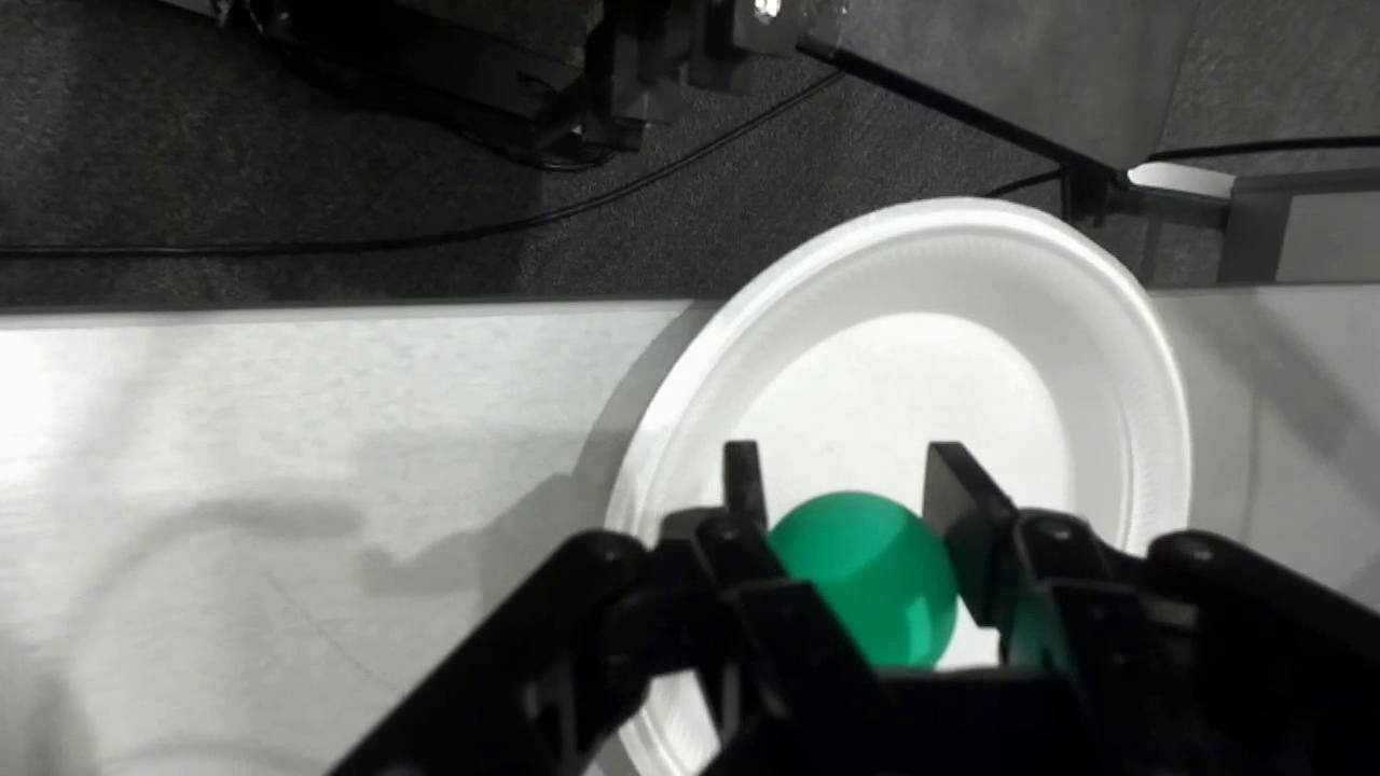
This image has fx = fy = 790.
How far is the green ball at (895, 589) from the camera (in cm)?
14.8
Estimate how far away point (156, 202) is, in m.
0.845
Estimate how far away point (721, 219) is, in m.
1.077
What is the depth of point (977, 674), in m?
0.097
